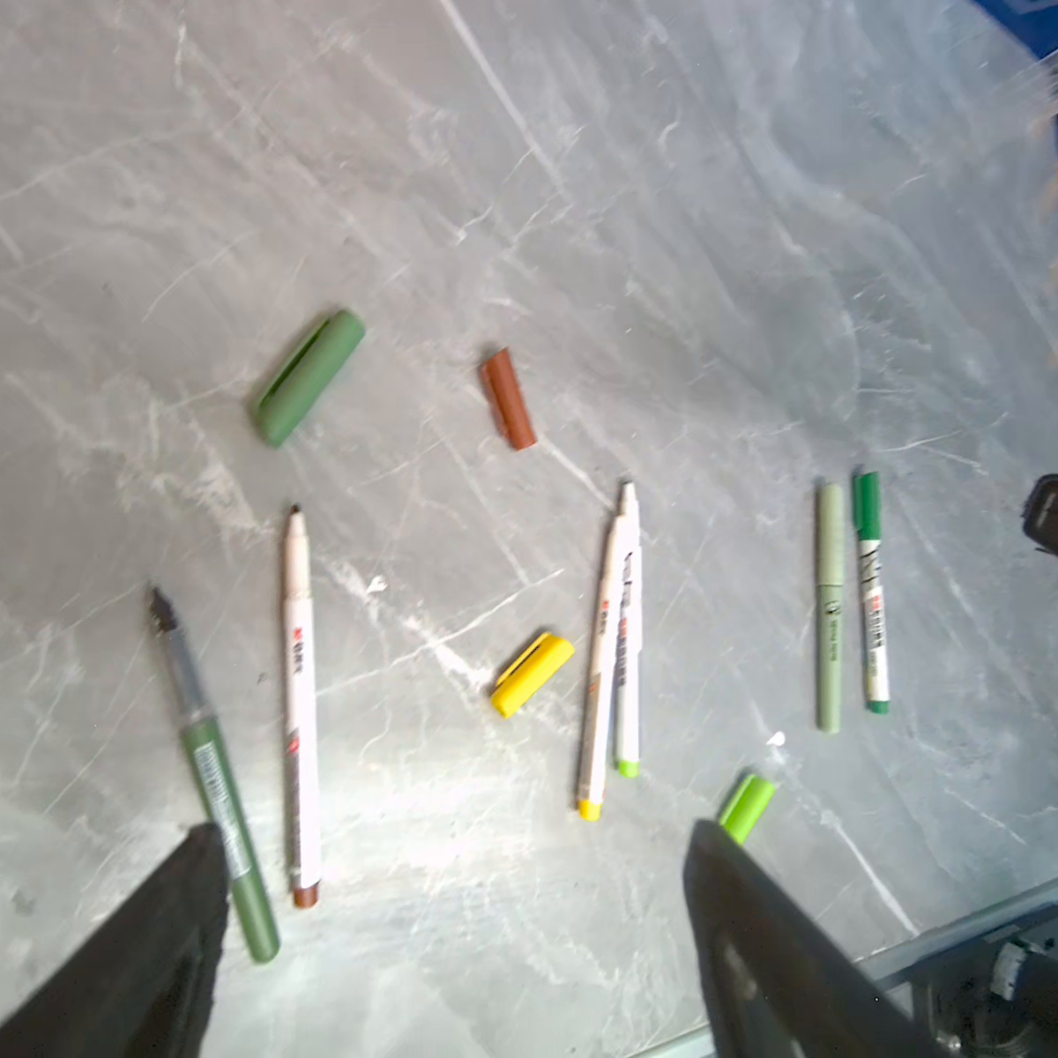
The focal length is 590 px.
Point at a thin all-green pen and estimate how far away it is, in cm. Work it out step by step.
Location: (201, 733)
Edge pixels: (161, 592), (265, 962)
Size in pixels = √((265 − 161)² + (962 − 592)²) = 384 px
Real size ≈ 12.1 cm
Depth = focal length × real size ÷ size in pixels = 590 × 12.1 ÷ 384 = 18.6 cm
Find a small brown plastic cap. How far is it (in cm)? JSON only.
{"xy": [495, 372], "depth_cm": 26.1}
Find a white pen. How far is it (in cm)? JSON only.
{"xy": [301, 644], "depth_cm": 21.2}
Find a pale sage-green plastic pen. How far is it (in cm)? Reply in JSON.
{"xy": [830, 497], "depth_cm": 35.9}
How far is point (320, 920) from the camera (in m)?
0.216
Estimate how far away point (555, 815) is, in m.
0.263
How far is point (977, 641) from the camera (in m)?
0.435
